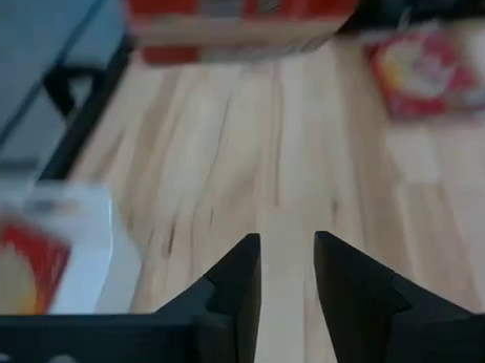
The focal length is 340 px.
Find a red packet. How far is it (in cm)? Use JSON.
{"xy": [430, 86], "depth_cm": 39.1}
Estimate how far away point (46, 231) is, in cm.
30.7
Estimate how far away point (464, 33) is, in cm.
48.0
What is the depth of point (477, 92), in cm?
37.5
